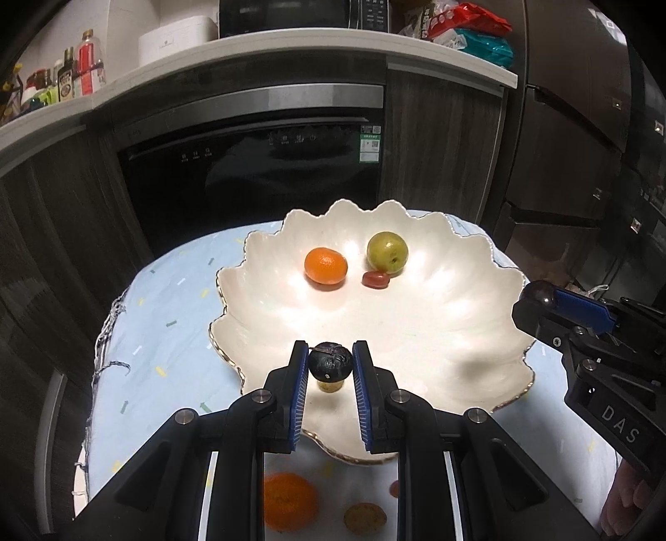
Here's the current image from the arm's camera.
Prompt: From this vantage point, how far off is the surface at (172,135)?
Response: 38.3cm

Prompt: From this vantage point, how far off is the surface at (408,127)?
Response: 45.6cm

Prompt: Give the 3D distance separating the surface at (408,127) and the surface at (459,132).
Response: 13.5cm

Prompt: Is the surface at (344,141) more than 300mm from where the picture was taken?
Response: Yep

